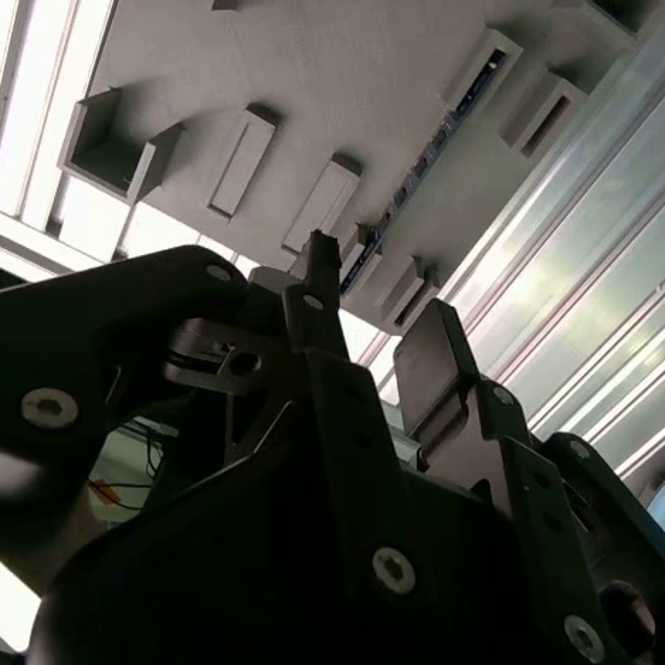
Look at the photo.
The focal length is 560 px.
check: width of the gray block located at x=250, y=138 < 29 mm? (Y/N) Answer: Y
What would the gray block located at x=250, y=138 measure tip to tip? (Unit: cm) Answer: Around 5.6 cm, longest side.
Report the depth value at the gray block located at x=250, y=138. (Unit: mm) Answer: I'd say 271 mm.
